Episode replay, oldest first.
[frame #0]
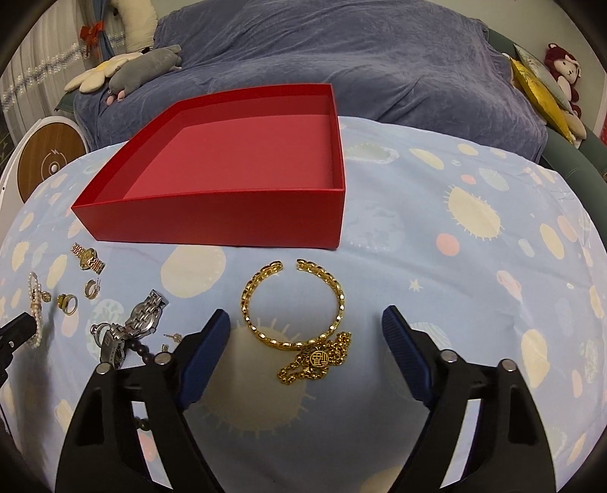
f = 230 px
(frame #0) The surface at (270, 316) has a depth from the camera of 13 centimetres.
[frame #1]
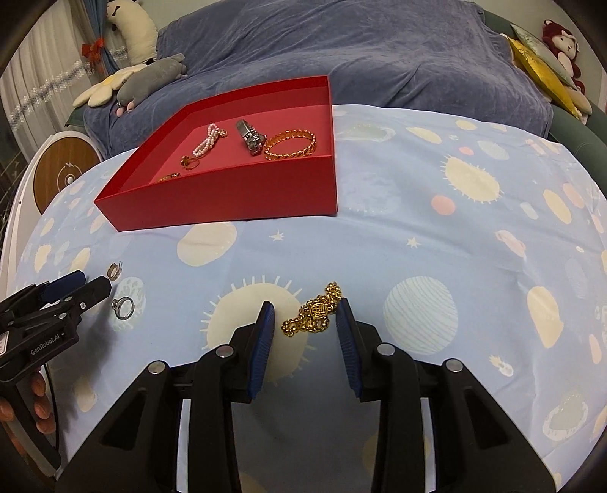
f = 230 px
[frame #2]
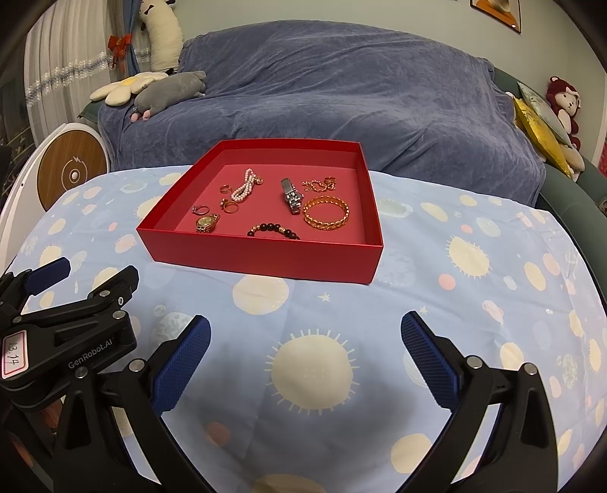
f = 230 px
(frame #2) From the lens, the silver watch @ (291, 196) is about 28 centimetres away.
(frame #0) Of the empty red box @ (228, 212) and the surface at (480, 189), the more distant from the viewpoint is the surface at (480, 189).
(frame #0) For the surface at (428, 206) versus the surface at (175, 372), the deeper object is the surface at (428, 206).
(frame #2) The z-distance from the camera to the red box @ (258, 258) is 20 centimetres.
